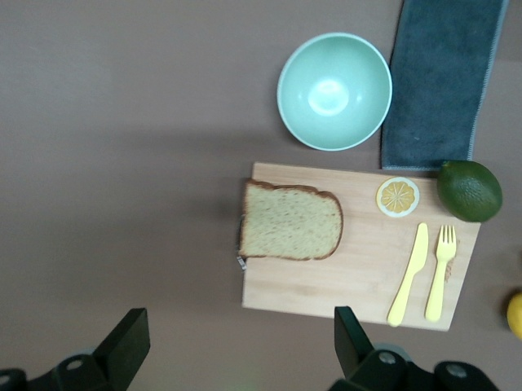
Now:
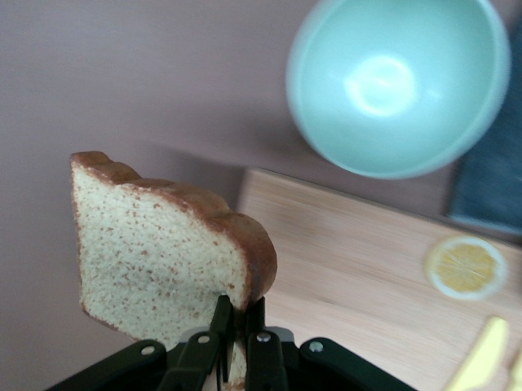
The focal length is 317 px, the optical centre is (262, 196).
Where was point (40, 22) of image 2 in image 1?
[77, 84]
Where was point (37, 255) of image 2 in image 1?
[85, 266]
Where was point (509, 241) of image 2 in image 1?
[418, 176]
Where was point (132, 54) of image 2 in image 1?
[155, 98]
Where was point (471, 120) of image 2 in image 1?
[382, 109]
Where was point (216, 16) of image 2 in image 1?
[215, 66]
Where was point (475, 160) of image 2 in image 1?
[390, 131]
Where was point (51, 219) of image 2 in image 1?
[97, 233]
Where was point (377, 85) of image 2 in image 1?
[326, 97]
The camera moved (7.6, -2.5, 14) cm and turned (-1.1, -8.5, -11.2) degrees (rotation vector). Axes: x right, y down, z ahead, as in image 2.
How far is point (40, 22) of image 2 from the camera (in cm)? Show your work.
In image 1: (77, 84)
Lens distortion: small
Without the rotation = (77, 84) rotated by (1.1, 8.5, 11.2) degrees = (158, 57)
Parallax in x = 158 - 40 = 118 px
Pixels from centre = 158 - 262 = -104 px
Depth = (focal length × move right - pixels from centre × move ahead) / parallax = (317 × 7.6 - (-104) × 14) / 118 = (2409.2 - (-1456)) / 118 = 3865.2 / 118 = 32.8 cm
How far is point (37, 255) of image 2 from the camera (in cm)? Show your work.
In image 1: (85, 266)
Lens distortion: small
Without the rotation = (85, 266) rotated by (1.1, 8.5, 11.2) degrees = (134, 226)
Parallax in x = 134 - 37 = 97 px
Pixels from centre = 134 - 262 = -128 px
Depth = (focal length × move right - pixels from centre × move ahead) / parallax = (317 × 7.6 - (-128) × 14) / 97 = (2409.2 - (-1792)) / 97 = 4201.2 / 97 = 43.3 cm
